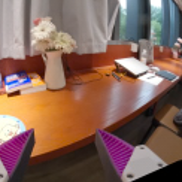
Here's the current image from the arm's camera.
Depth check: is point (x=114, y=93) in front of the long curved wooden desk @ (x=75, y=115) from the camera's point of view? -> no
What's the camera depth reading for point (x=111, y=81) in mm? -> ~889 mm
which is nearer, point (x=55, y=76) or point (x=123, y=136) -> point (x=55, y=76)
What depth does the camera see point (x=29, y=50) at in mm? -> ~649 mm
Which sits closer to the camera, point (x=57, y=42) or point (x=11, y=72), in this frame? -> point (x=57, y=42)
How far is point (x=111, y=81) located from the long curved wooden desk @ (x=75, y=115) in mm? -> ~446 mm
